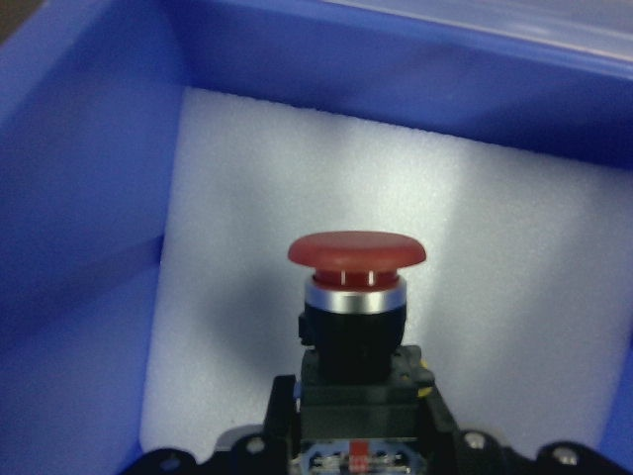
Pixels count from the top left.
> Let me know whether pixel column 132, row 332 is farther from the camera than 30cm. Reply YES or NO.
NO
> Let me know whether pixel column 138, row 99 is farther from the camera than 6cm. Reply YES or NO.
YES
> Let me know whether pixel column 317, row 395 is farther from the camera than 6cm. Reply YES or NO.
YES
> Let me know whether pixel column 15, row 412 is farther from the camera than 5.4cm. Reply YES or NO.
YES
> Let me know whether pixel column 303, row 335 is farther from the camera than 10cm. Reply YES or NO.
YES
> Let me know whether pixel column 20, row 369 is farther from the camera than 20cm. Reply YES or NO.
NO
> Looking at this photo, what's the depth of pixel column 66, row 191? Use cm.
9.9cm
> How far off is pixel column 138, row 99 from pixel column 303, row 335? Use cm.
8.1cm
